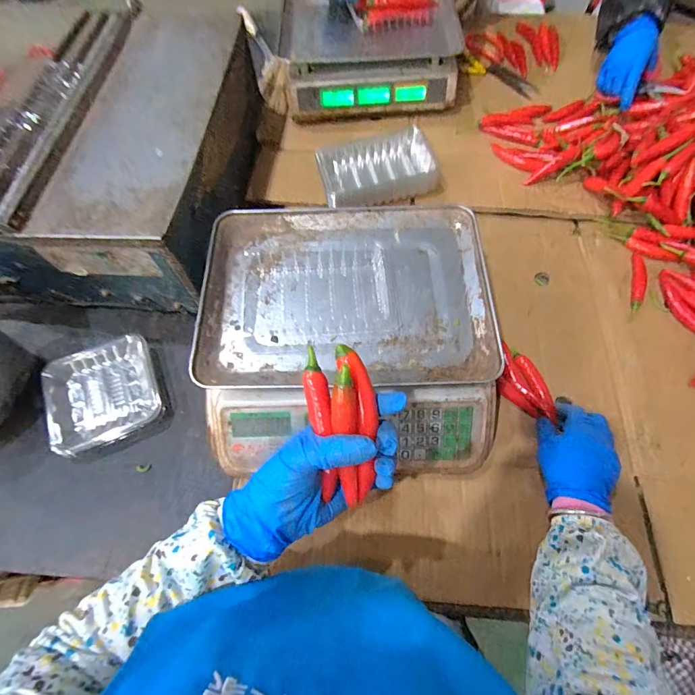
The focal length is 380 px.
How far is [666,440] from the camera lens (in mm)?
467

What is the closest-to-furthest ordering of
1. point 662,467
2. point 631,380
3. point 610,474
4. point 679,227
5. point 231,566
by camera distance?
point 231,566, point 610,474, point 662,467, point 631,380, point 679,227

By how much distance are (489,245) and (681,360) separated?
0.30m

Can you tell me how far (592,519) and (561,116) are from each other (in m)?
0.72

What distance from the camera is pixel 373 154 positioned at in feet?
2.11

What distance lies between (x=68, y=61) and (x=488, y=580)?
92.1 cm

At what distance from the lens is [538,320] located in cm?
54.8

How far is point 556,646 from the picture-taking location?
0.32m

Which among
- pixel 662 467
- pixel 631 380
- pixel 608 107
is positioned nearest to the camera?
pixel 662 467

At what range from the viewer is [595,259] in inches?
23.19

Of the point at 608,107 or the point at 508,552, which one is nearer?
the point at 508,552

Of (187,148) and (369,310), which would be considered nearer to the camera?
(369,310)

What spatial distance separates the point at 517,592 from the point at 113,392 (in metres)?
0.55

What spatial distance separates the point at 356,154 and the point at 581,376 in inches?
19.62

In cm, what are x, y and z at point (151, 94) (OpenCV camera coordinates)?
(-28.4, -36.7, 54.4)

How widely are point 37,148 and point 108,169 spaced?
0.11 meters

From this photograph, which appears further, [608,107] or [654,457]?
[608,107]

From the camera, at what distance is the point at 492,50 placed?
2.631ft

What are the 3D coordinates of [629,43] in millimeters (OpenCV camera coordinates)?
(499, -538, 664)

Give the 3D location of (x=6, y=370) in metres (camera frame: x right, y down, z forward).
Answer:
(-0.442, 0.030, 0.486)

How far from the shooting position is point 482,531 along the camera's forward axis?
435 mm

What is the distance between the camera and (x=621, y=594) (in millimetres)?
320

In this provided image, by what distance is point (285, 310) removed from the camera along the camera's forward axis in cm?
43.9
